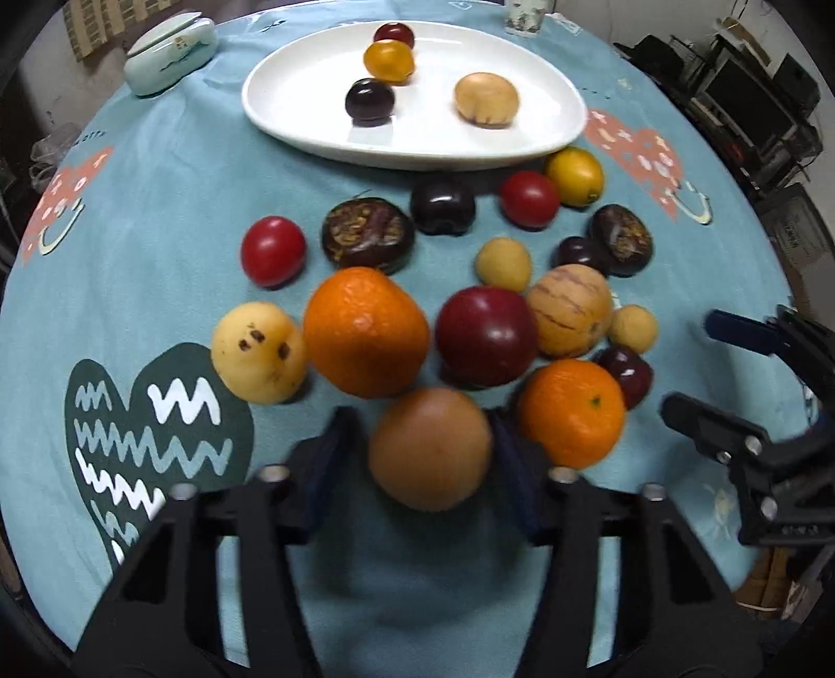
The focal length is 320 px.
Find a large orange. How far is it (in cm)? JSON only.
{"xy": [365, 331], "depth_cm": 9.7}
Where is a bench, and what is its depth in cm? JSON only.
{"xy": [156, 208], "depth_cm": 14.5}
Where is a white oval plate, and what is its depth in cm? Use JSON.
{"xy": [548, 130], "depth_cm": 18.0}
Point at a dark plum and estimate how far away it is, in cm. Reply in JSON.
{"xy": [369, 100], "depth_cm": 15.5}
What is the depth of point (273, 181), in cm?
15.7
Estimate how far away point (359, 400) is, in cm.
12.3
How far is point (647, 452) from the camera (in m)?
0.125
